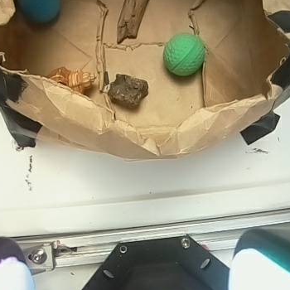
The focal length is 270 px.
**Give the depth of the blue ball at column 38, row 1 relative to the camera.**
The blue ball at column 38, row 1 sits about 260 mm away.

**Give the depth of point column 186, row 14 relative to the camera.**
Point column 186, row 14 sits about 298 mm away.

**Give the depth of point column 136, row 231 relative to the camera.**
Point column 136, row 231 sits about 270 mm away.

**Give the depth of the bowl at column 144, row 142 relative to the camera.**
The bowl at column 144, row 142 sits about 152 mm away.

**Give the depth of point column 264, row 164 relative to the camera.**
Point column 264, row 164 sits about 285 mm away.

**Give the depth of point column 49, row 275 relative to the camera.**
Point column 49, row 275 sits about 261 mm away.

